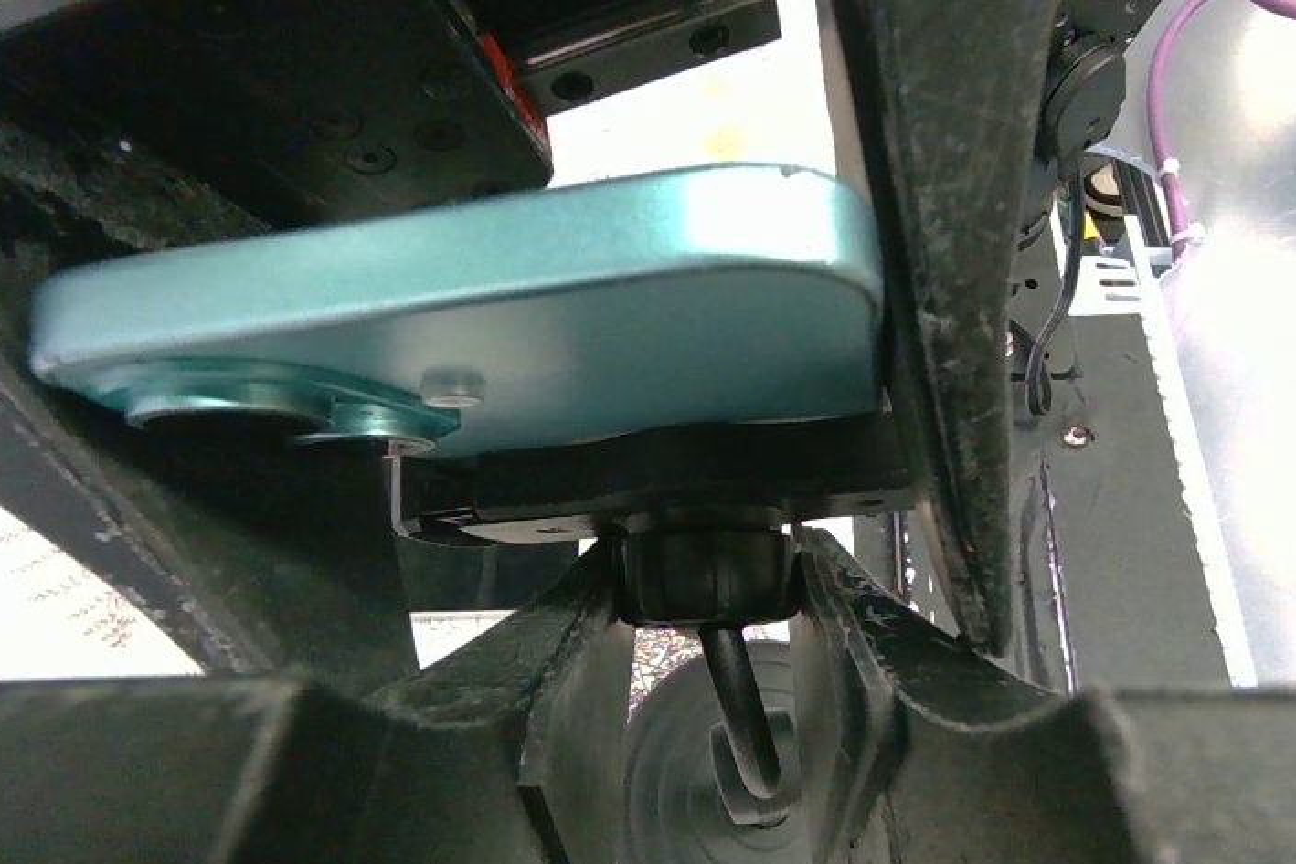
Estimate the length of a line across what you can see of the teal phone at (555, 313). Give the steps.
Actual size ≈ 7.0 cm
Opposite edges: (32, 368), (879, 280)
Apparent size = √((879 - 32)² + (368 - 280)²) = 852 px
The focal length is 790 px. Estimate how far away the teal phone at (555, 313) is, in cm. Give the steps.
Distance from the camera = focal length × actual size / apparent size = 790 × 7.0 / 852 = 6.5 cm
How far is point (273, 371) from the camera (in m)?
0.07
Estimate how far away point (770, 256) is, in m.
0.06
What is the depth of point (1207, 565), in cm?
31.4
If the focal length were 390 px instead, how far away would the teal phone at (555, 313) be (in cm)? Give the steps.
Distance from the camera = focal length × actual size / apparent size = 390 × 7.0 / 852 = 3.2 cm
